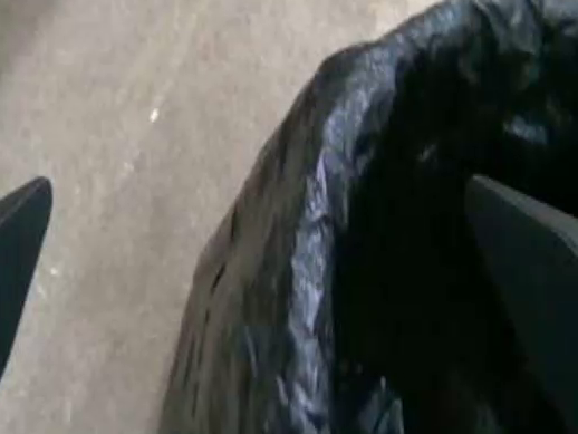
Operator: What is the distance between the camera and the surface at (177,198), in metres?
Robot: Depth: 0.455 metres.
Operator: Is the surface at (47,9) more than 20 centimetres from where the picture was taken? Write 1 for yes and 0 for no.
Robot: 1
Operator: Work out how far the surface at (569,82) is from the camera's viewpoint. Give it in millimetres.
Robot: Maybe 244 millimetres.
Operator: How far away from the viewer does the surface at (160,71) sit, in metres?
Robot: Depth: 0.498 metres.
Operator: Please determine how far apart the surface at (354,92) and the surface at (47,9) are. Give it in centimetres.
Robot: About 41.5 centimetres, straight-line.
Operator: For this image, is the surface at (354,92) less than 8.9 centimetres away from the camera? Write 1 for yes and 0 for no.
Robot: 0
